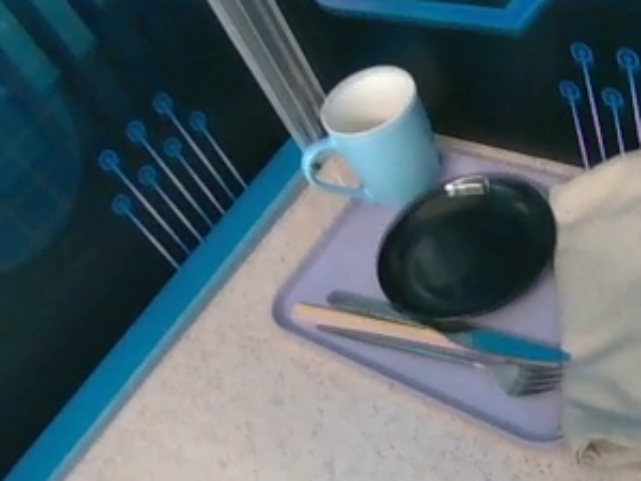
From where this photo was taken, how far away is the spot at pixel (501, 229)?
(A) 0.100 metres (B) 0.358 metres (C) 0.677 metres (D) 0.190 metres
C
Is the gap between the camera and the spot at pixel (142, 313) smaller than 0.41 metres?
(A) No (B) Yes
A
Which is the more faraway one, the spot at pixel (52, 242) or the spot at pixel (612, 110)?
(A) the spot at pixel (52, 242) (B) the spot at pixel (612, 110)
A
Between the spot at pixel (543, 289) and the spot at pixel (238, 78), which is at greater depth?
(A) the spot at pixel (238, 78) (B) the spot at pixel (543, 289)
A
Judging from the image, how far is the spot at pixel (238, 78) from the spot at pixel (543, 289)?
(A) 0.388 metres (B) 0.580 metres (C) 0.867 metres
A
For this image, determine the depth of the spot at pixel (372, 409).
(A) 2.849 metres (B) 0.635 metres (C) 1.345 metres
B
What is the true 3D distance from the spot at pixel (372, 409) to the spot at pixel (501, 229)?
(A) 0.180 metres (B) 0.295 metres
A
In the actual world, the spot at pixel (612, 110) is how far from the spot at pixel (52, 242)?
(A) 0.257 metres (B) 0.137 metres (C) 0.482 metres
C
